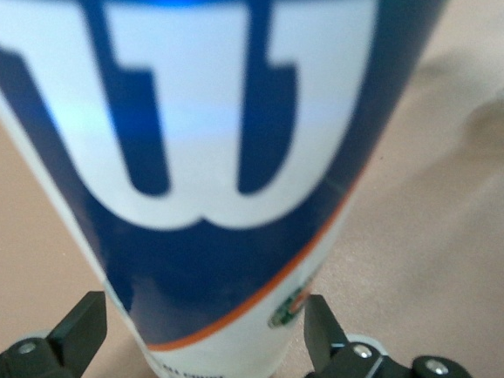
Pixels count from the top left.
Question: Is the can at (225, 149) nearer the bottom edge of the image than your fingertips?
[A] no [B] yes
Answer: A

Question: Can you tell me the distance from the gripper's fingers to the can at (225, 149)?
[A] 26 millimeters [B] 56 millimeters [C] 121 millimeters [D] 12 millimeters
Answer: C

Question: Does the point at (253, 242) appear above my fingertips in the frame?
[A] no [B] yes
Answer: B

